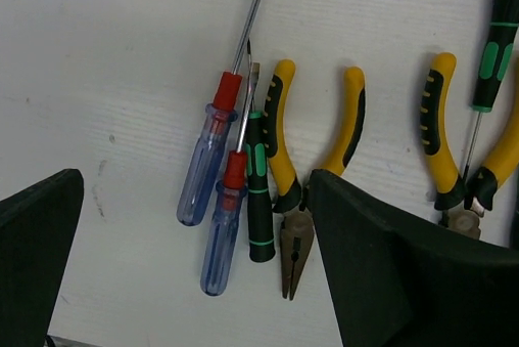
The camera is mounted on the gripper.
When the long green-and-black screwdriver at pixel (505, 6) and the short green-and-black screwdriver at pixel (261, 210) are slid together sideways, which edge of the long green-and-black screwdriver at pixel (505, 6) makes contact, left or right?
Left
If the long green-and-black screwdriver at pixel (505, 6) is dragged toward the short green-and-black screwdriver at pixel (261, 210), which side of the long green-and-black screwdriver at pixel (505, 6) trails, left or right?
Right
